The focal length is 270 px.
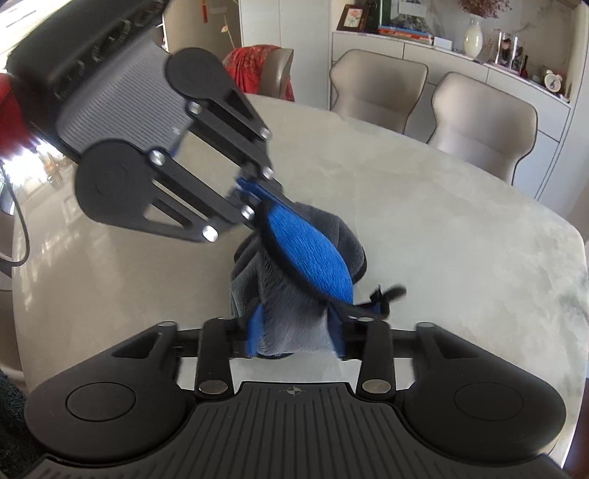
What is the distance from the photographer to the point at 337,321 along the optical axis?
0.359 ft

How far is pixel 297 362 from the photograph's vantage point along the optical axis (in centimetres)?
25.7

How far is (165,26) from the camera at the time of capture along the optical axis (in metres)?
2.102

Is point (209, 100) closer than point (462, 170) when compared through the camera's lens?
Yes

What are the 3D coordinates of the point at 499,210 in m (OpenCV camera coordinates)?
(0.384, -0.063, 0.417)

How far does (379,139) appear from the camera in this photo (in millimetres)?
593

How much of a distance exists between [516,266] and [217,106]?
443mm

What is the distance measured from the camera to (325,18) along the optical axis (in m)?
1.142

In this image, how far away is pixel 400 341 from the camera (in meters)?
0.088

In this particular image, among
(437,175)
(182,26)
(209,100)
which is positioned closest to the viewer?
(209,100)

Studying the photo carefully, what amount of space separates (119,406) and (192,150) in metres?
0.623

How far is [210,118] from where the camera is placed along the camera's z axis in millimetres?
130

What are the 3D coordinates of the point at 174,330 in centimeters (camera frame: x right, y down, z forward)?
(-4.3, 3.0, 8.6)

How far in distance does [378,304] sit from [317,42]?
5.172ft

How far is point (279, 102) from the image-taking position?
787 mm

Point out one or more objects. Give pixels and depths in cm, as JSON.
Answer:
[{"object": "tabletop", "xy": [441, 228], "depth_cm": 38.4}]

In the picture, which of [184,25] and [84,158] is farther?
[184,25]

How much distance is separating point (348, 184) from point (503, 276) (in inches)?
11.65
